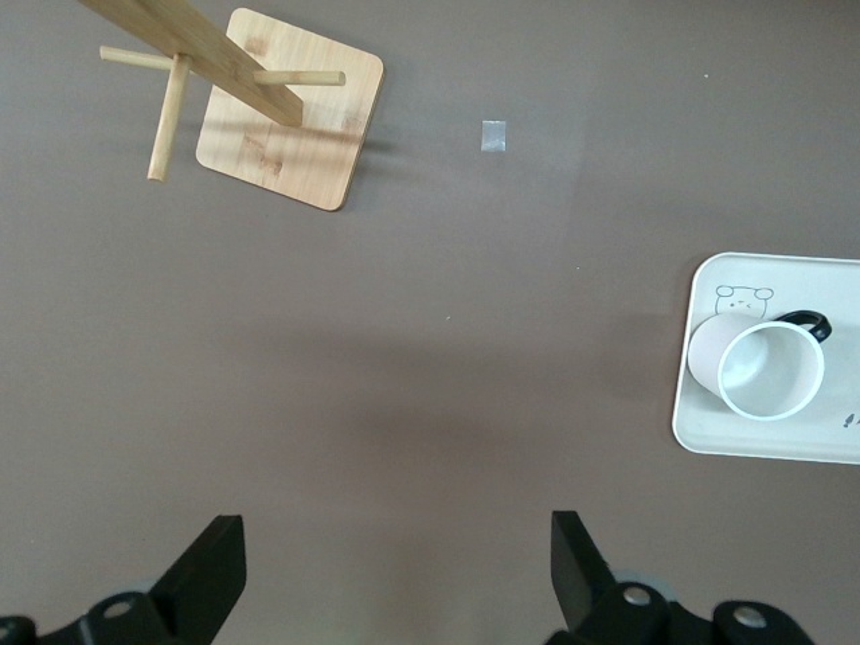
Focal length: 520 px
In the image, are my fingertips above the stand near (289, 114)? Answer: no
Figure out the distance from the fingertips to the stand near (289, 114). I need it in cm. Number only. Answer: 43.7
